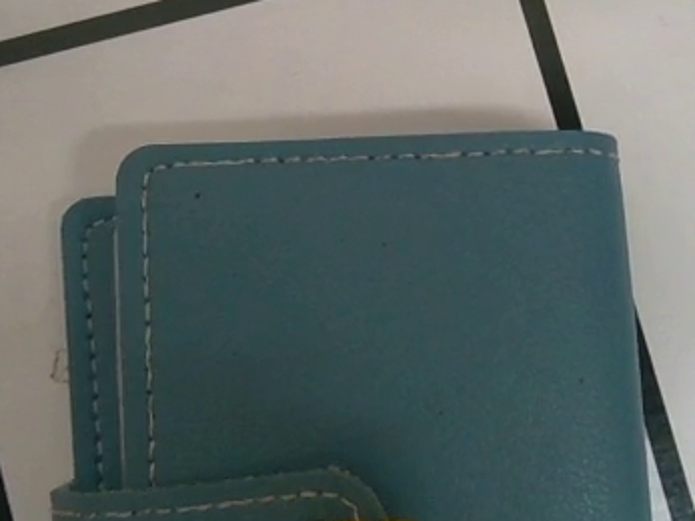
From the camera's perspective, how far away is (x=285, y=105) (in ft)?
0.405

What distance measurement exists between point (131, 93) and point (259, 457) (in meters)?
0.059

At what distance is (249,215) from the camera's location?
10.7 centimetres

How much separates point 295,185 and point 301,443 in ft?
0.113

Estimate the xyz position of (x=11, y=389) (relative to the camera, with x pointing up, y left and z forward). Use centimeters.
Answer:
(-1.9, 5.0, 11.9)

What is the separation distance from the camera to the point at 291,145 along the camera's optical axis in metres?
0.109

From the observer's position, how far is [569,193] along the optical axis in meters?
0.109

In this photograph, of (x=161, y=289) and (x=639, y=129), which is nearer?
(x=161, y=289)

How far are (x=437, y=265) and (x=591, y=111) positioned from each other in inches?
1.58

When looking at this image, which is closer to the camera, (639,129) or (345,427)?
(345,427)

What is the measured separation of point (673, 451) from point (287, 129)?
7.8 centimetres

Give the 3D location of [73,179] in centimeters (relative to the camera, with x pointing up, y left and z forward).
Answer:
(1.2, 4.2, 12.2)

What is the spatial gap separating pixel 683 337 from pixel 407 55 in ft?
0.203

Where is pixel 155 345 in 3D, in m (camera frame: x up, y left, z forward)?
(-0.011, 0.025, 0.104)

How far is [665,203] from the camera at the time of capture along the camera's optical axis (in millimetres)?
124

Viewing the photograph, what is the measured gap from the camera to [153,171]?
0.352 feet

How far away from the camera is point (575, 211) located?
108 mm

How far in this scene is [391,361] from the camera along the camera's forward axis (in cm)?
10.5

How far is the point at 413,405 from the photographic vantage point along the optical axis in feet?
0.345

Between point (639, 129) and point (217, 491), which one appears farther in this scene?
point (639, 129)

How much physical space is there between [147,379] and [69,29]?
57 mm
